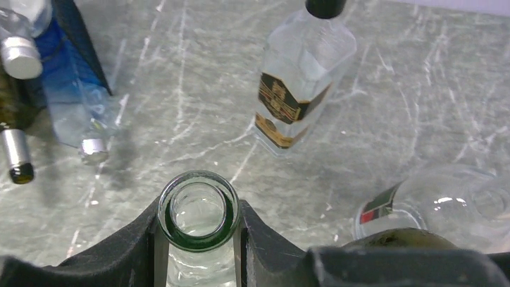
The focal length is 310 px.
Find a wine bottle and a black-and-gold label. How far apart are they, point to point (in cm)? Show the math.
Wine bottle: at (6, 112), depth ≈ 40.7 cm
Black-and-gold label: at (289, 109), depth ≈ 31.2 cm
Offset in the image plane ≈ 35.6 cm
Depth offset = 40.7 - 31.2 = 9.5 cm
Straight-line distance = sqrt(offset in the image plane^2 + depth offset^2) = sqrt(35.6^2 + 9.5^2) = 36.8 cm
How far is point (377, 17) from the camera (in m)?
0.51
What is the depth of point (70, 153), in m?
0.45
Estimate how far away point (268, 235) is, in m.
0.10
